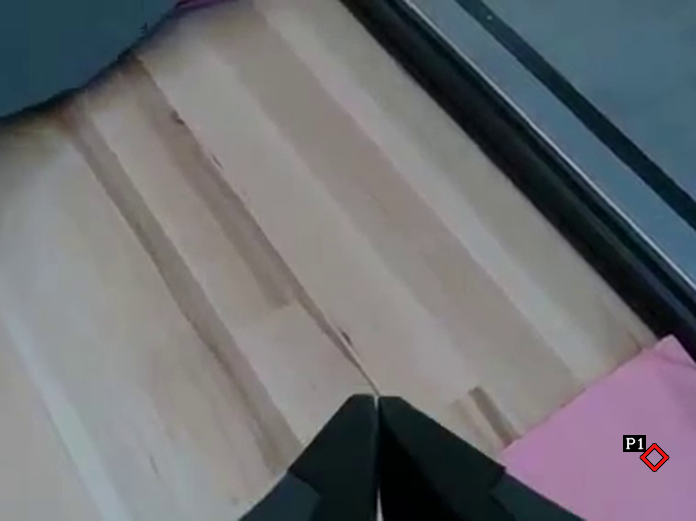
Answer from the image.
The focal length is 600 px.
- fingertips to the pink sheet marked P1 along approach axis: 14 cm
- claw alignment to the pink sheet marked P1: 14 cm right and 10 cm down
